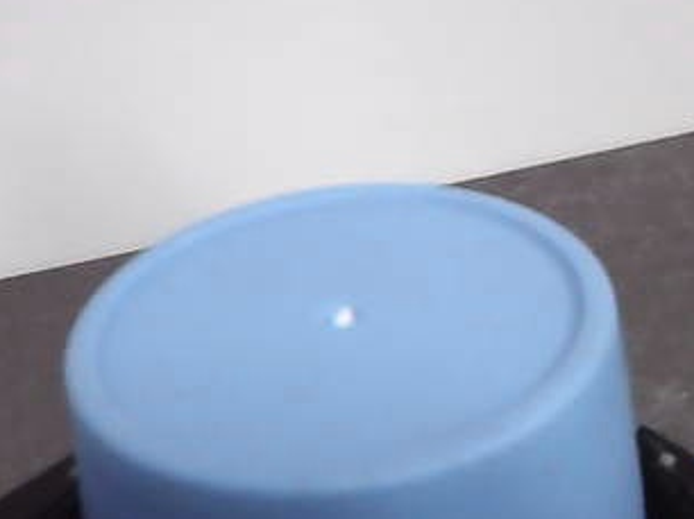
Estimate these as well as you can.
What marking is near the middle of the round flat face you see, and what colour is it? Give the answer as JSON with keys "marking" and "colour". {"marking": "small spot", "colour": "white"}
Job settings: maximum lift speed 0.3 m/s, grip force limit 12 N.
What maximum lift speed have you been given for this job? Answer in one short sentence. My maximum lift speed is 0.3 m/s.
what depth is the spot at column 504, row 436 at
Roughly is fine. approx. 88 millimeters
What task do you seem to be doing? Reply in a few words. Probably grasping an upside-down blue container.
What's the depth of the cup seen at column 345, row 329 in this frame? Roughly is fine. approx. 100 millimeters
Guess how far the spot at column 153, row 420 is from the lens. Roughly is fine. approx. 93 millimeters
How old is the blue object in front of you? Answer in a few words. Can't tell from the photo.
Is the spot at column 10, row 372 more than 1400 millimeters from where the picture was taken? no
